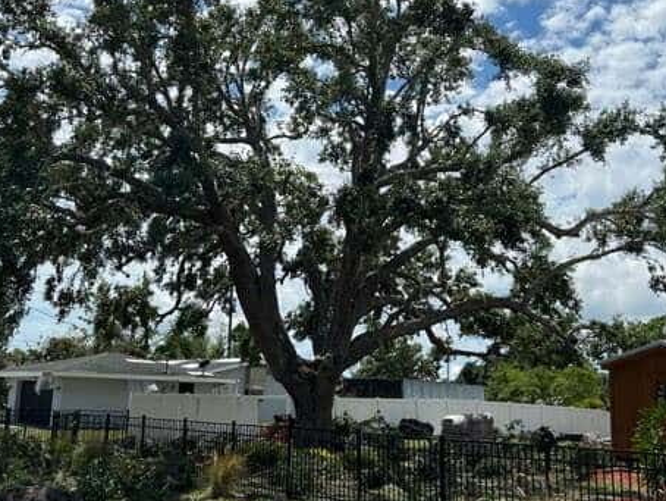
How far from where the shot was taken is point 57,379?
40.5 meters

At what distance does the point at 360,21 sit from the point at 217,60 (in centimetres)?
475

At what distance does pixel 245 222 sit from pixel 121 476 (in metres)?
10.1

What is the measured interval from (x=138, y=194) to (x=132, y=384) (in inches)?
813

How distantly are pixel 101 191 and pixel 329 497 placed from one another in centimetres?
976

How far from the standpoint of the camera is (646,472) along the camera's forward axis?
12.9 m

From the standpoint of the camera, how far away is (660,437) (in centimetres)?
1817

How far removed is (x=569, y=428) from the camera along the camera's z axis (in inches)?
1653

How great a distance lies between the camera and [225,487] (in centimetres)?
1802

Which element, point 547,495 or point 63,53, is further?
point 63,53

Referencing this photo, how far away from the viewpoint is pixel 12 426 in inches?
1318

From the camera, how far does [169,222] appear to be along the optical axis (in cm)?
2545

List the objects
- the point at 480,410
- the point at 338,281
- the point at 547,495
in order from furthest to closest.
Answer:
the point at 480,410 → the point at 338,281 → the point at 547,495

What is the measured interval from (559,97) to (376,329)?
332 inches

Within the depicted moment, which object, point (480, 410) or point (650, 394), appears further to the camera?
point (480, 410)

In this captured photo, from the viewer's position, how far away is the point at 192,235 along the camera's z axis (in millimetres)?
26460

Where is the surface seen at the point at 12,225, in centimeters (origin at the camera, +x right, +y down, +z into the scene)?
(-680, -53, 1961)

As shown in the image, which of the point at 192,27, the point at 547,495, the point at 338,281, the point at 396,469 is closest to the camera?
the point at 547,495

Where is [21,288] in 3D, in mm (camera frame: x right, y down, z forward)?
(-8082, 980, 24051)

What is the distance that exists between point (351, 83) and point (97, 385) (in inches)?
866

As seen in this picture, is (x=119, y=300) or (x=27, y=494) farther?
(x=119, y=300)

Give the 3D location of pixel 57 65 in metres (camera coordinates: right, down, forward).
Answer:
(-6.71, -4.51, 22.37)

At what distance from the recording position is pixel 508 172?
2318 centimetres
